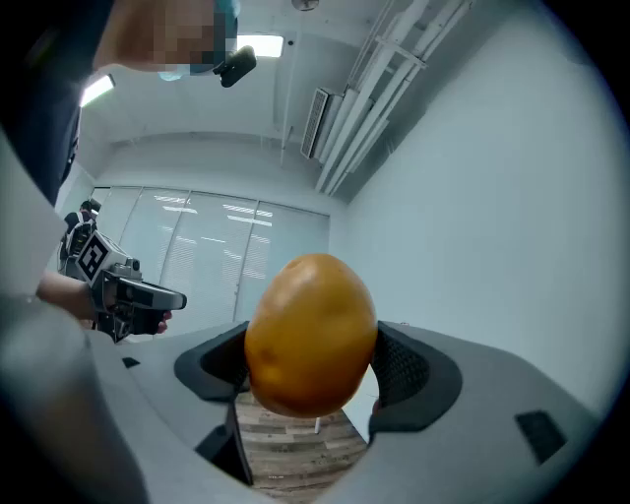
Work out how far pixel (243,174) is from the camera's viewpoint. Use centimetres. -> I'd estimate 225.4 centimetres.
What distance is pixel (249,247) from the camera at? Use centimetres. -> It's roughly 197.9 centimetres from the lens.
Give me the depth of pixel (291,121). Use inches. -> Its depth is about 76.6 inches.
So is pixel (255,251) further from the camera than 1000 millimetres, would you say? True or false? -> True.
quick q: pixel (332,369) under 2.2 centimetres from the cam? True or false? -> False.
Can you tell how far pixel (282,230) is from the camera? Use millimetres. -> Looks like 2163 millimetres.
